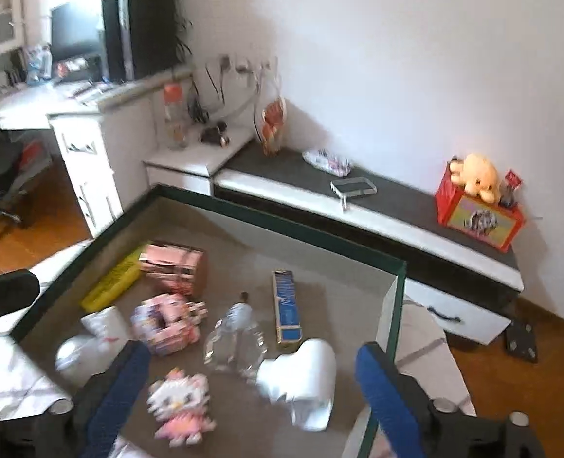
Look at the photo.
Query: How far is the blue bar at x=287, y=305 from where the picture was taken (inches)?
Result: 10.2 inches
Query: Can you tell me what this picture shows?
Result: A gripper's view of a dark-rimmed bin holding several small toys and other items, with a low cabinet, a white desk and a plain wall in the background.
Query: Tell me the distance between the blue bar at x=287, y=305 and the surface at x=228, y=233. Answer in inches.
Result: 4.3 inches
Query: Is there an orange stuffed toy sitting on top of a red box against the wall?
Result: Yes, an orange plush toy is resting on a red box near the wall.
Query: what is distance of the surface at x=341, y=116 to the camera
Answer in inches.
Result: 43.0 inches
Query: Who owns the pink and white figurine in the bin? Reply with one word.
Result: Unknown
